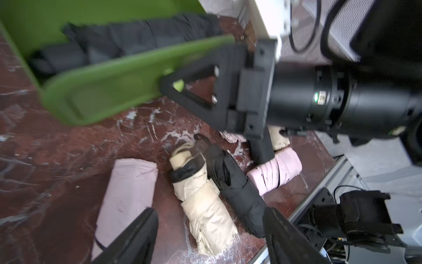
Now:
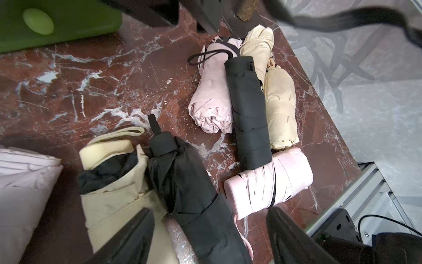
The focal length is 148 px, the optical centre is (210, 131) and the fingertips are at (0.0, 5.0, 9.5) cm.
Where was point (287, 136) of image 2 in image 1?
[282, 140]
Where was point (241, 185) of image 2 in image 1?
[258, 174]
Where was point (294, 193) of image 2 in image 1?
[291, 177]
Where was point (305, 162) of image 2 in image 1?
[296, 157]
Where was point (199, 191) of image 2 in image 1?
[238, 176]
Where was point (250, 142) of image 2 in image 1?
[260, 146]
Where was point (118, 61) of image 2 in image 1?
[167, 99]
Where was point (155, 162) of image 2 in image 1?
[213, 160]
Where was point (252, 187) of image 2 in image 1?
[265, 174]
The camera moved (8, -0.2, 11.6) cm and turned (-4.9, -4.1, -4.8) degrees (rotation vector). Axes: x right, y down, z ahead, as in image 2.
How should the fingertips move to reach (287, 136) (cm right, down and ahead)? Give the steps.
Match in image 1: (282, 140)
Lens distortion: small
Corrected for the turn = (282, 140) rotated by (4.9, 4.1, 4.8) degrees = (295, 134)
Parallax in x = 295 - 287 = 8 px, too small to triangulate
Estimated depth ~ 25.6 cm
Right of the camera = (x - centre x) * depth / focal length = (287 - 210) * 25.6 / 148 = 13.3 cm
Down from the camera = (y - centre y) * depth / focal length = (136 - 131) * 25.6 / 148 = 0.9 cm
From the fingertips = (right, down, depth) - fingertips = (13.3, 0.9, 25.6) - (0.0, 5.0, 9.5) = (13.3, -4.1, 16.1) cm
Is that point where the fingertips would close? no
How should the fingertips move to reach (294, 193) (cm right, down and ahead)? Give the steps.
Match in image 1: (291, 177)
Lens distortion: small
Corrected for the turn = (291, 177) rotated by (4.9, 4.1, 4.8) degrees = (299, 172)
Parallax in y = 172 - 193 = -21 px
Pixels from centre = 172 - 131 = 41 px
Depth = (focal length * move down - pixels from centre * move ahead) / parallax = (148 * (-0.2) - 41 * 11.6) / (-21) = (-29.6 - 475.6) / (-21) = -505.2 / (-21) = 24.1 cm
Right of the camera ~ 13.8 cm
Down from the camera ~ 9.5 cm
From the fingertips = (right, down, depth) - fingertips = (13.8, 9.5, 24.1) - (0.0, 5.0, 9.5) = (13.8, 4.5, 14.6) cm
Is that point where the fingertips would close? no
